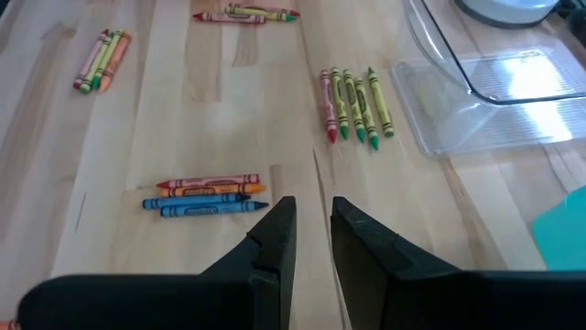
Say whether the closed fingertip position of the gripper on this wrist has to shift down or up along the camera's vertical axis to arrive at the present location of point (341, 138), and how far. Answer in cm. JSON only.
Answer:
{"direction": "up", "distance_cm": 4.2}

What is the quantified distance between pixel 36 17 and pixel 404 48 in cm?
46.1

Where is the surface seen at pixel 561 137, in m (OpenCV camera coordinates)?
(0.279, -0.025, 0.304)

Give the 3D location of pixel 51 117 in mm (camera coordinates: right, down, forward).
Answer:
(-245, -45, 302)

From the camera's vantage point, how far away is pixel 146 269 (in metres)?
0.236

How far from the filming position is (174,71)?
33.6 cm

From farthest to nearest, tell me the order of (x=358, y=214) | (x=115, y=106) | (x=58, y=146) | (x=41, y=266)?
(x=115, y=106), (x=58, y=146), (x=41, y=266), (x=358, y=214)

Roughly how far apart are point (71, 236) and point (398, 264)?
279mm

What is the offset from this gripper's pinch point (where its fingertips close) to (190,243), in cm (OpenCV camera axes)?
(-9.3, 4.9, 13.7)

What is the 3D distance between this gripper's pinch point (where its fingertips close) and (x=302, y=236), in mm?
149

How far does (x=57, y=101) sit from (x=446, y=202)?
1.321 ft

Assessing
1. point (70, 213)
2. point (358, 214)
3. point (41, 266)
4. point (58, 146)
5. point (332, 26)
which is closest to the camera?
point (358, 214)

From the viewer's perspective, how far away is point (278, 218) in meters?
0.085

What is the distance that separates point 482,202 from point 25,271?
388 mm

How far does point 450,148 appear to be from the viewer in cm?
29.5

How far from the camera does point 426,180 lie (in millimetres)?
278

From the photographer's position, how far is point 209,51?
1.151 feet

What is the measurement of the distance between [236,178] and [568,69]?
0.406 metres

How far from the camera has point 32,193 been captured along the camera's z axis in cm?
26.3

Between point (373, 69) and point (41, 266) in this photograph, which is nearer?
point (41, 266)

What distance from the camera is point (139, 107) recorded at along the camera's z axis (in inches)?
12.24

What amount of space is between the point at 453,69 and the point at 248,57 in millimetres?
221

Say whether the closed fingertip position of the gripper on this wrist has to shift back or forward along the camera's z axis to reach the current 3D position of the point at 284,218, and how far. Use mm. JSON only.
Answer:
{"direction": "back", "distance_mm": 24}

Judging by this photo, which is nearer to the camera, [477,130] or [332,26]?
[477,130]

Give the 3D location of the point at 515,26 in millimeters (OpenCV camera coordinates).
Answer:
(288, -174, 380)

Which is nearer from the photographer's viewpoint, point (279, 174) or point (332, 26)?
point (279, 174)

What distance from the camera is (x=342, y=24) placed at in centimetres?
37.9
